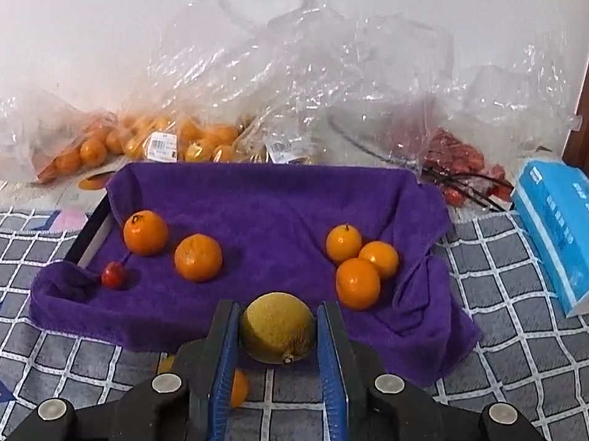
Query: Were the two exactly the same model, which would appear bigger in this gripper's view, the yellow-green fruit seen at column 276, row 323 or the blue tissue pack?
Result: the yellow-green fruit
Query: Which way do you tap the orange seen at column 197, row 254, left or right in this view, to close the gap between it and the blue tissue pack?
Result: right
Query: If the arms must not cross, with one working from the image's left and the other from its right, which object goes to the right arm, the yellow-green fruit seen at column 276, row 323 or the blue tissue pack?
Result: the blue tissue pack
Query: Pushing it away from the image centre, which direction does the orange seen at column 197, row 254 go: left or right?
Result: left
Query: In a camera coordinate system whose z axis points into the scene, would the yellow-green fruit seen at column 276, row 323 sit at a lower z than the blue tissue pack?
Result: yes
